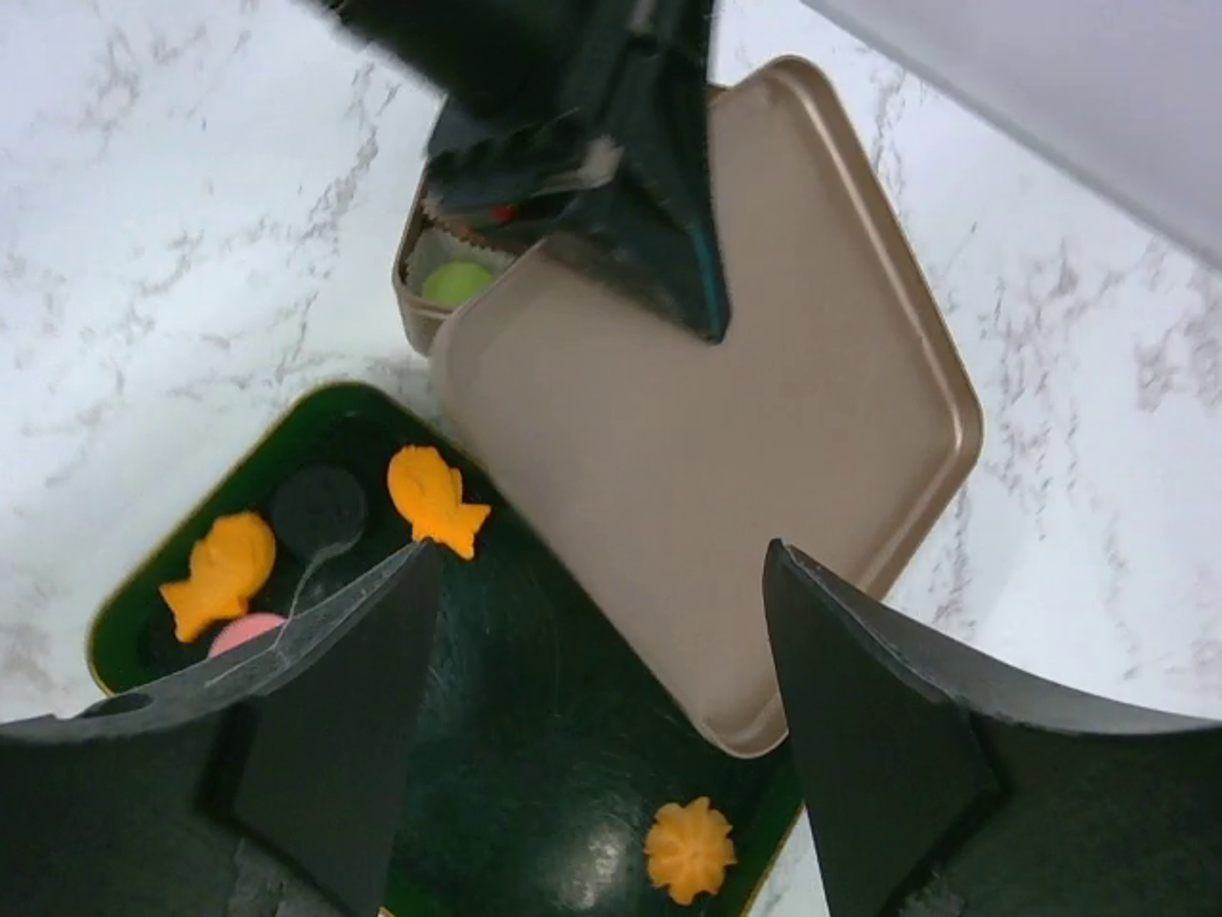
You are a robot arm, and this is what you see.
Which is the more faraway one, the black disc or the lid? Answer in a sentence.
Between the black disc and the lid, the one lying at greater depth is the black disc.
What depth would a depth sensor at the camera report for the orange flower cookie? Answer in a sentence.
Along the camera's viewing axis, the orange flower cookie is 33.9 centimeters out.
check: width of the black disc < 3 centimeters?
no
